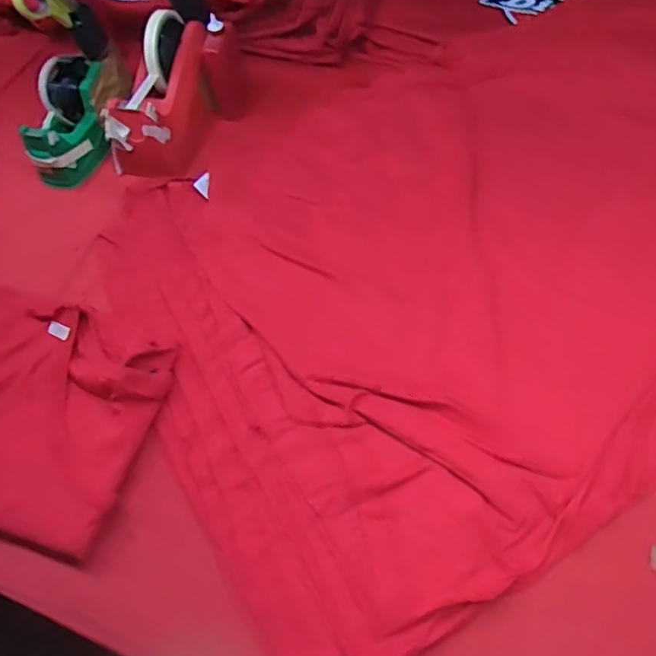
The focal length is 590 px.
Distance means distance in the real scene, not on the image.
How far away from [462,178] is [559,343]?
0.213 meters

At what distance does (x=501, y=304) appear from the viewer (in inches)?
21.59

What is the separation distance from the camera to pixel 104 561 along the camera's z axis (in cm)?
47.2

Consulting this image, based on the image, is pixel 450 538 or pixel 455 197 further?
pixel 455 197

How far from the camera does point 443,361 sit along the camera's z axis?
1.714 feet

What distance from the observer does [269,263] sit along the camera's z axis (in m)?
0.592

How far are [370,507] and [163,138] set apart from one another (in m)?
0.458

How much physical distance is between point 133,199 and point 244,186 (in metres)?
0.127

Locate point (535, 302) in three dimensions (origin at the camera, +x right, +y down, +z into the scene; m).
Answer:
(0.193, -0.024, 0.546)

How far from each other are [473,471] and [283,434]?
16.2 cm

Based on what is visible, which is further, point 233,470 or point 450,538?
point 233,470

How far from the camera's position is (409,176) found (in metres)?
0.639

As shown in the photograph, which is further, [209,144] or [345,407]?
[209,144]

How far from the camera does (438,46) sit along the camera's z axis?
732 millimetres

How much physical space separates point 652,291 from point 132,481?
0.491 meters

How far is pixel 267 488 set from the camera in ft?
1.597

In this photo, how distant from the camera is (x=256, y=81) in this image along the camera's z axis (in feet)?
2.397

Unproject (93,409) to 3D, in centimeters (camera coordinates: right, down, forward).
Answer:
(-20.7, 7.2, 51.9)

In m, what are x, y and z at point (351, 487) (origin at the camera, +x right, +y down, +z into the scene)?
(0.019, 0.130, 0.477)

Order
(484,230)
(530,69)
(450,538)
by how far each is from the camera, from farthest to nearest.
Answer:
(530,69) > (484,230) > (450,538)

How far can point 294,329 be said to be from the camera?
560 mm

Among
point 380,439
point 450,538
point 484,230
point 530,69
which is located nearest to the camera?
point 450,538

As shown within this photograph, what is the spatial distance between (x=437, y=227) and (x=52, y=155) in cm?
43.1
